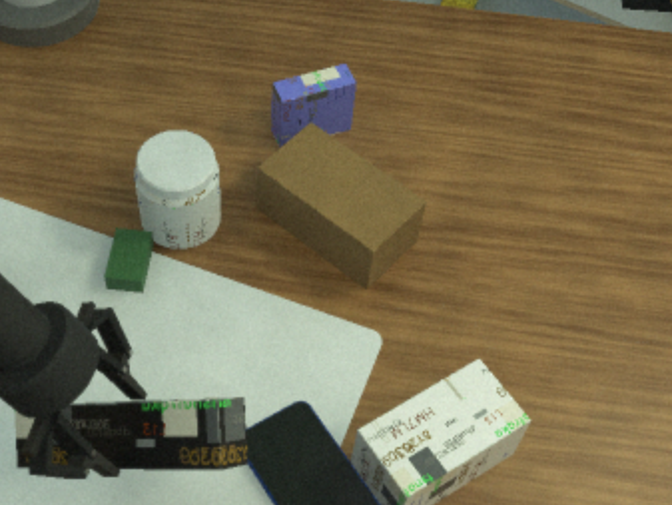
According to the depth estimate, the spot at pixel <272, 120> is 110 centimetres from the camera.
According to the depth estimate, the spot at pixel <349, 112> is 110 centimetres from the camera.
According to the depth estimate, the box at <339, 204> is 98 centimetres from the camera.
